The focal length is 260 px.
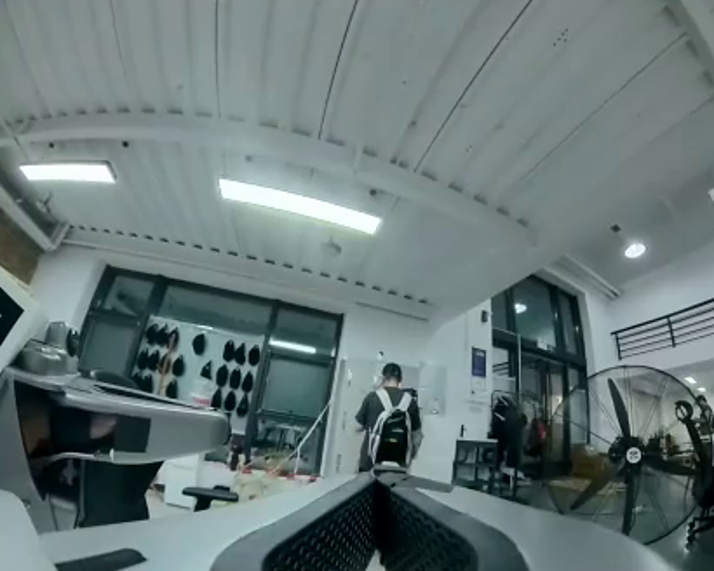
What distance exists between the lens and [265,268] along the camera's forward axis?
10.990 ft

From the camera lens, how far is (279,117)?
169.9 cm

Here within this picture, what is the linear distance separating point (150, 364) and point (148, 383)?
0.791ft

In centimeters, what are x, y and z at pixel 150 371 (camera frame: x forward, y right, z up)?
(273.8, -260.5, -93.5)

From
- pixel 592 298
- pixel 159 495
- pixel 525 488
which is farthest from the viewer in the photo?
pixel 592 298

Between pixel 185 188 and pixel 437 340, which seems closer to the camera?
pixel 185 188

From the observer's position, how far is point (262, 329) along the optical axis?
132.93 inches

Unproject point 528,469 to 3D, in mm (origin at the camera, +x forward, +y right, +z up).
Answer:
(3017, 2765, -2821)

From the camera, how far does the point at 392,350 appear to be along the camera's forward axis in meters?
3.333

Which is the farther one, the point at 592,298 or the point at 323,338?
the point at 592,298

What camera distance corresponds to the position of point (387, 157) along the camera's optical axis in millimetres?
1876

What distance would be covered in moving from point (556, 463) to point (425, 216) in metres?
2.049

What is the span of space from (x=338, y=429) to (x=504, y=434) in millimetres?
2465

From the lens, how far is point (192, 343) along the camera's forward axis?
3055mm

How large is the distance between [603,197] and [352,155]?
1830 mm

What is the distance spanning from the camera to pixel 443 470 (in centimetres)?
230.7

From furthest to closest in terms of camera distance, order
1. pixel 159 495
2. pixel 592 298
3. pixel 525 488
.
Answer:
pixel 592 298
pixel 525 488
pixel 159 495

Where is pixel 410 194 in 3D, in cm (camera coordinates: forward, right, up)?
(190.1, 37.3, 67.0)

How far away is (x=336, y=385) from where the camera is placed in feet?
9.644

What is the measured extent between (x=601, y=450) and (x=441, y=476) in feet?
6.875

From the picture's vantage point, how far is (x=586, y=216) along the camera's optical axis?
161.4 centimetres

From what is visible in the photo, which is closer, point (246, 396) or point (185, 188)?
point (185, 188)

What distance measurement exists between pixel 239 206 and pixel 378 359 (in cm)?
213.9
